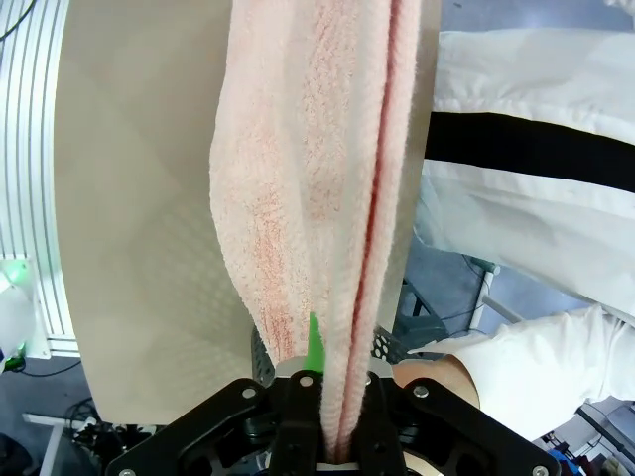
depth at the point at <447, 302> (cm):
193.1
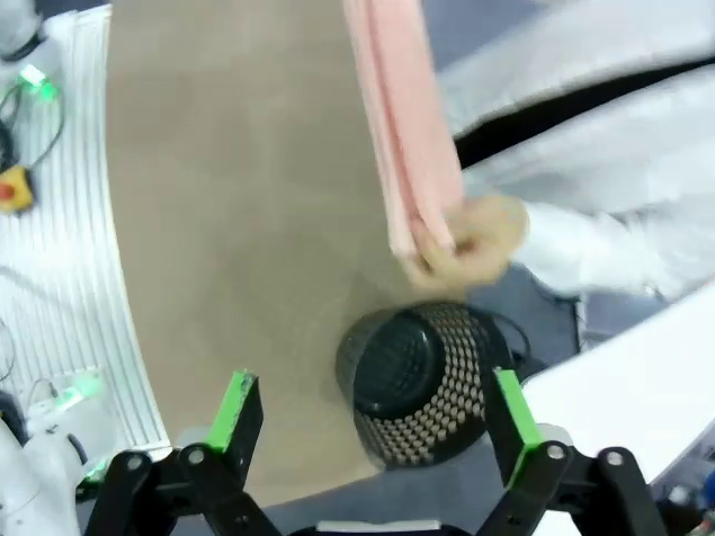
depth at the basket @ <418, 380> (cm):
72.0
